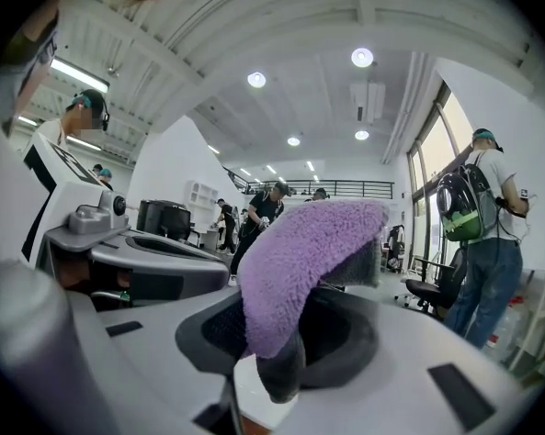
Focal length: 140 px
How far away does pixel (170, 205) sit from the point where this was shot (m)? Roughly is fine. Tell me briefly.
Pixel (170, 205) lies at roughly 2.0 m from the camera.
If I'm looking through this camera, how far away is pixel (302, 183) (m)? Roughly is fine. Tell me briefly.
From where the picture was taken, pixel (302, 183) is about 5.9 m away.
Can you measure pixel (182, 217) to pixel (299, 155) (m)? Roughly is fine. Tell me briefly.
The direct distance between pixel (182, 217) and pixel (299, 155) works out to 5.2 m.
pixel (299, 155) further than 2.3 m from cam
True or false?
True.
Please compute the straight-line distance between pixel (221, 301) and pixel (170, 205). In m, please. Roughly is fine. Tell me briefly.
The vector from pixel (221, 301) to pixel (170, 205) has a length of 2.5 m.
